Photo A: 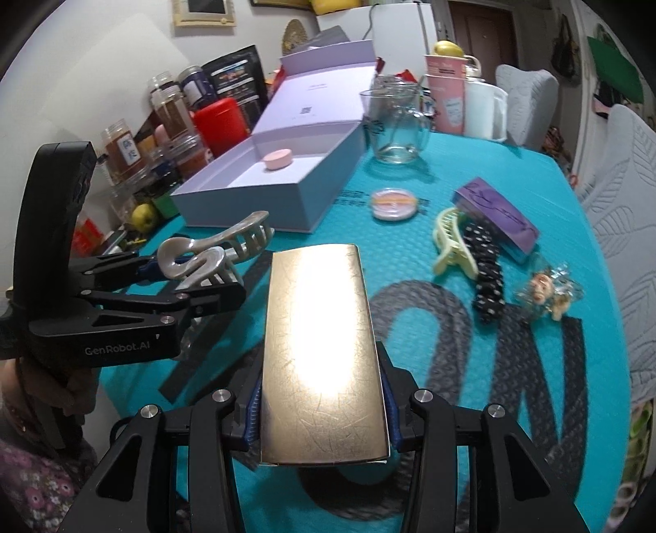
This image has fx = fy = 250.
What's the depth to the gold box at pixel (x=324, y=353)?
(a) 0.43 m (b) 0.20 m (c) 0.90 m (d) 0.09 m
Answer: (d) 0.09 m
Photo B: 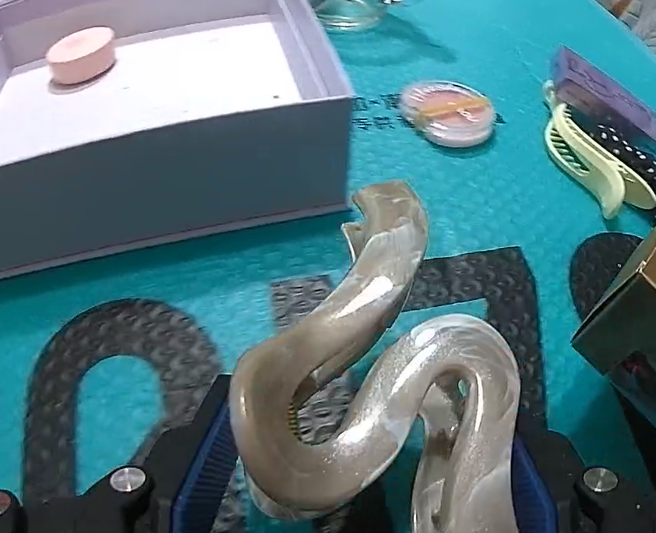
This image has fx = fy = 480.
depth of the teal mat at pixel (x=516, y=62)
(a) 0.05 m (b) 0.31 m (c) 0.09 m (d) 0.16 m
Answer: (b) 0.31 m
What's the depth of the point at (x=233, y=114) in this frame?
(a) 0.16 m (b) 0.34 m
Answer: (a) 0.16 m
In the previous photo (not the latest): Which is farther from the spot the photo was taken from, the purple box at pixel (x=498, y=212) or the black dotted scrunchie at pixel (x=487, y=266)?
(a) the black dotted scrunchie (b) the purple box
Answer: (b) the purple box
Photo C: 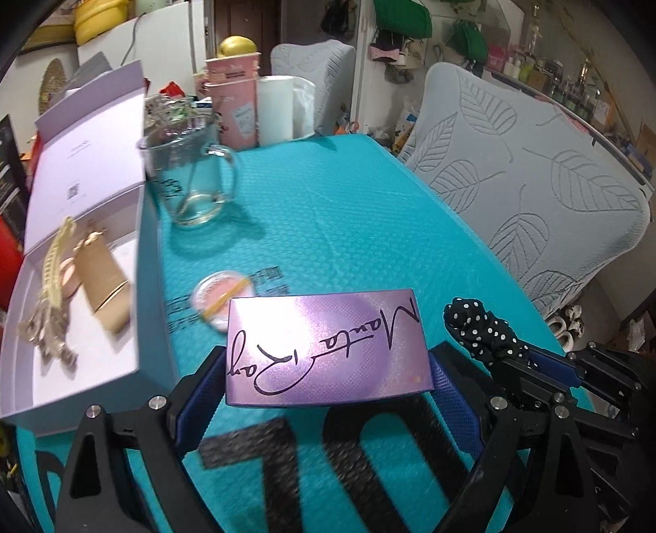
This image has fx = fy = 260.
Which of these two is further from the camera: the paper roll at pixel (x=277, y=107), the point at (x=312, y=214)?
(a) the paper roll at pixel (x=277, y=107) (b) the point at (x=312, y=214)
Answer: (a) the paper roll at pixel (x=277, y=107)
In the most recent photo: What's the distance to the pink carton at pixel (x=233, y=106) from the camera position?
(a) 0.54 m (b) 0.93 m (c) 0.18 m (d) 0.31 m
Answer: (d) 0.31 m
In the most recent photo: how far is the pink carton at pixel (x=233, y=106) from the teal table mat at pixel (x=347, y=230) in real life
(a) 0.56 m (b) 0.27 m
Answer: (b) 0.27 m
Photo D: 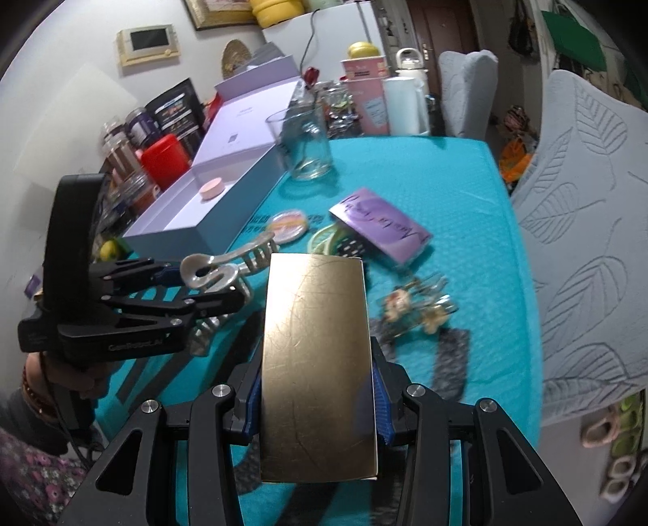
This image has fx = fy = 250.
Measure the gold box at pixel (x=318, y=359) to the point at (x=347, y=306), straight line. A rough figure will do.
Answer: 0.03 m
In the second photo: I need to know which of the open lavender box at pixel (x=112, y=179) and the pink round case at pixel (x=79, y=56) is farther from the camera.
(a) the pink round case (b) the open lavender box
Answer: (a) the pink round case
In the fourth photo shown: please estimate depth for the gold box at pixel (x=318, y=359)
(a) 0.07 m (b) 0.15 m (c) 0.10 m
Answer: (c) 0.10 m
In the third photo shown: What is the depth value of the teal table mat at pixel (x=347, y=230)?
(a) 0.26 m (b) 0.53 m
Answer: (a) 0.26 m
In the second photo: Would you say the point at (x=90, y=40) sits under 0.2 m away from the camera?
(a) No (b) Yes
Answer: (a) No
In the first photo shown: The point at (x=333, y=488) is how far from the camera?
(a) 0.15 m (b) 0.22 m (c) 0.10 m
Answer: (c) 0.10 m
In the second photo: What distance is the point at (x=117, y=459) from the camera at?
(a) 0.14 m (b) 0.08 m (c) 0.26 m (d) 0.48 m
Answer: (a) 0.14 m
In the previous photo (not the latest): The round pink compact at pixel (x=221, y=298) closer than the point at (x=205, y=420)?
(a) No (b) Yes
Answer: (a) No
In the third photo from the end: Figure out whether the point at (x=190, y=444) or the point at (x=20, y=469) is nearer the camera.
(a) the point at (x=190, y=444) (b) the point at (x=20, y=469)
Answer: (a) the point at (x=190, y=444)
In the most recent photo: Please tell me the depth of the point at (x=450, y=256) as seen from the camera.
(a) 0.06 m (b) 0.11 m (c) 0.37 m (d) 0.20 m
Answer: (d) 0.20 m
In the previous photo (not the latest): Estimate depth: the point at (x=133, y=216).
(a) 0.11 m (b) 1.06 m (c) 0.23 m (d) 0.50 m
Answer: (c) 0.23 m
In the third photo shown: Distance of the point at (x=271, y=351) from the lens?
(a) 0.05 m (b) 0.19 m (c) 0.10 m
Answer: (c) 0.10 m
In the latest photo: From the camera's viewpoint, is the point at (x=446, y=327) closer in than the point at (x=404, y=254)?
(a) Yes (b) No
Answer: (a) Yes
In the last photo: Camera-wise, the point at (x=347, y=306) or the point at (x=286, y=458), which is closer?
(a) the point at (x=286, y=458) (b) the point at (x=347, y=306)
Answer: (a) the point at (x=286, y=458)
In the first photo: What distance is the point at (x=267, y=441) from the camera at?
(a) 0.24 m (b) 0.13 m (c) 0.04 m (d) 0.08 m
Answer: (d) 0.08 m
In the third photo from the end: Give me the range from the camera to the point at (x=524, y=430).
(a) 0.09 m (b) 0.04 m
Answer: (a) 0.09 m
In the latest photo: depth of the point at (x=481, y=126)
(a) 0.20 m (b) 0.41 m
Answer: (b) 0.41 m
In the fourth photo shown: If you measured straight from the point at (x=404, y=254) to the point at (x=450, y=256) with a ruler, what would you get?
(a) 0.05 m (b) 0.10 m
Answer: (a) 0.05 m
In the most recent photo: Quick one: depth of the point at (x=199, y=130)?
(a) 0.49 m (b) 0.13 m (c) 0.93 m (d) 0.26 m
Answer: (a) 0.49 m
